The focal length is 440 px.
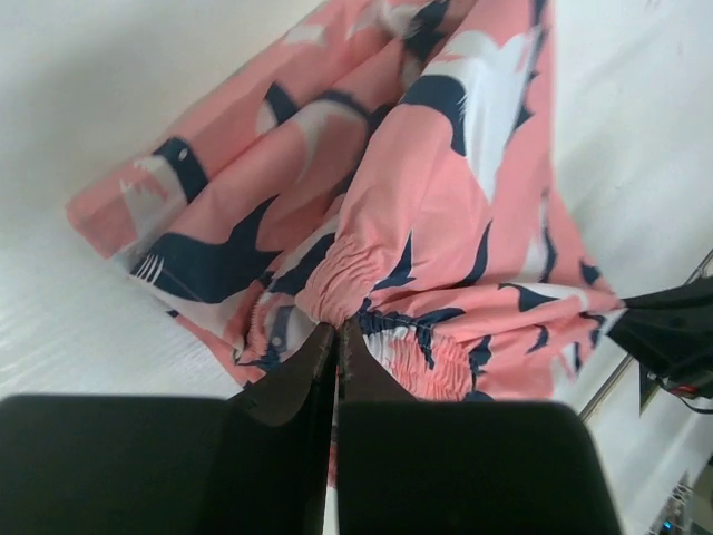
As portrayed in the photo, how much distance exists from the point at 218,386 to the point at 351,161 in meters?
0.143

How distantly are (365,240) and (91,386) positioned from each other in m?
0.151

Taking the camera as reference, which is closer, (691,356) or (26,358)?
(26,358)

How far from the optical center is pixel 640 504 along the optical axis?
28.94 inches

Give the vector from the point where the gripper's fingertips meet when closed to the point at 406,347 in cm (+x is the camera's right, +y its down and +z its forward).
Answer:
(3.4, 2.6, 9.9)

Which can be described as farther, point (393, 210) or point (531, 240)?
point (531, 240)

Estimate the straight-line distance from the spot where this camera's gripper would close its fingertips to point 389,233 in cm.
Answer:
3.8

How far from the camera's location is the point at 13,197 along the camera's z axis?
171 mm

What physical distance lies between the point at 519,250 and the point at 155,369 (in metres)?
0.255

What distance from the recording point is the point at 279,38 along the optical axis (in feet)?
0.705

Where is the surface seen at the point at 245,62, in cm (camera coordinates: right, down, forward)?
(-5.3, -10.0, 20.8)

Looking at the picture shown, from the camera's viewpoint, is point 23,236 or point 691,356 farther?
point 691,356

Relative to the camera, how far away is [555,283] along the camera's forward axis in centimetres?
35.8

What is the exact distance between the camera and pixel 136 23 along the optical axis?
17.9 centimetres

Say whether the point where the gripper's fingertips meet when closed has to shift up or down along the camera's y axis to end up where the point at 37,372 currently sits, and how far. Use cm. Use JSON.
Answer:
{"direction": "down", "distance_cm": 2.8}

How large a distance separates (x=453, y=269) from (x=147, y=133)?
0.178 meters

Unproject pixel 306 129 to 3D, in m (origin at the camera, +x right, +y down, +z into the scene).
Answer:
(-0.025, -0.072, 0.221)

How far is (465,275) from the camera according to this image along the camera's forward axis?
0.924ft

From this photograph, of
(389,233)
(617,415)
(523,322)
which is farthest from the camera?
(617,415)

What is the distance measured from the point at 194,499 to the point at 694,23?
2.076 ft

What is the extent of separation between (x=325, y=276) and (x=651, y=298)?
0.292 metres

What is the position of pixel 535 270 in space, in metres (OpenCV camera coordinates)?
(0.139, -0.001, 0.340)

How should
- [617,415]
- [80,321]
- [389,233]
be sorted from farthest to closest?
[617,415] → [80,321] → [389,233]

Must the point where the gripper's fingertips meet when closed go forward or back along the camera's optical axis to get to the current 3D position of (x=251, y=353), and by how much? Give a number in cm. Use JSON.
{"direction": "forward", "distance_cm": 6.3}

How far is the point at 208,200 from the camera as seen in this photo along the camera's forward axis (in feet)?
0.662

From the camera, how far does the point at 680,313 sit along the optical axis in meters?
0.300

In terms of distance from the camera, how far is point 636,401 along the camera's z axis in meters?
0.619
